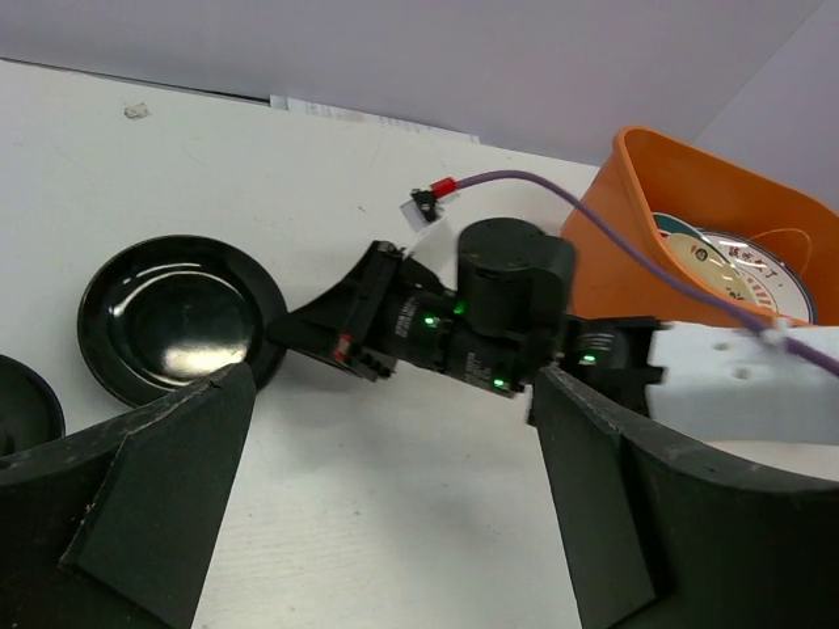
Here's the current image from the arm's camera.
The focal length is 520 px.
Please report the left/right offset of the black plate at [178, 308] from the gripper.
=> 18.1 centimeters to the left
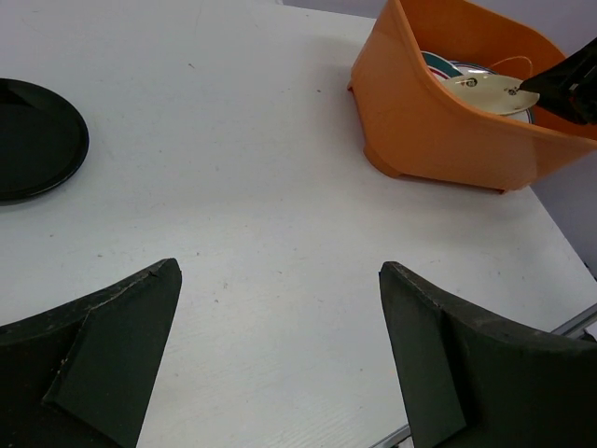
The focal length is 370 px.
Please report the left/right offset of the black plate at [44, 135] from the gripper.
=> 25.7 centimeters to the left
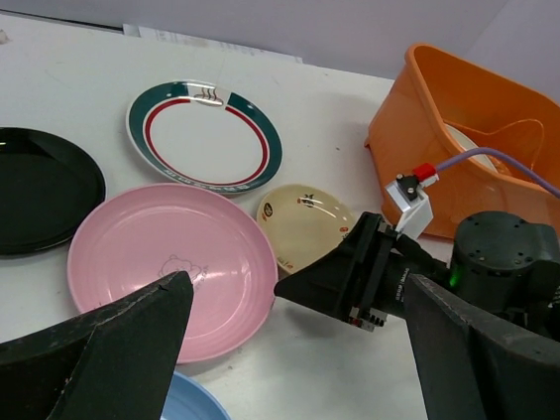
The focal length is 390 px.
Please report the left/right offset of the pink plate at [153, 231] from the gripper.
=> 16.5 centimeters to the left
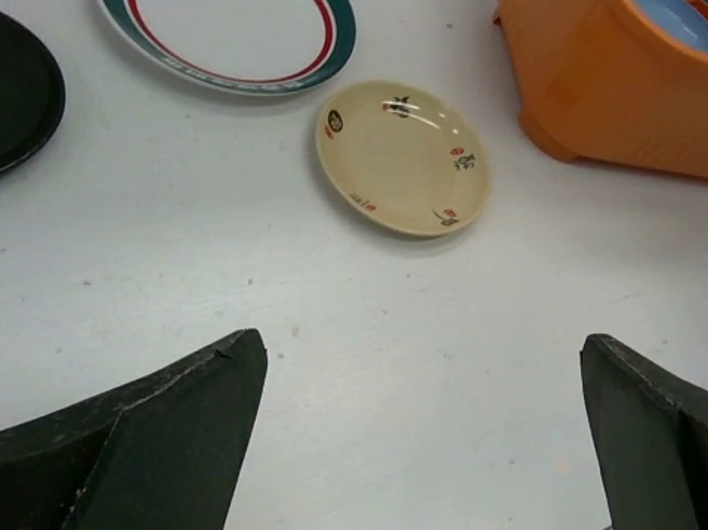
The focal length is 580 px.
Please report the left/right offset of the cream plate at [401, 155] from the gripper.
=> 3.0 centimeters to the left
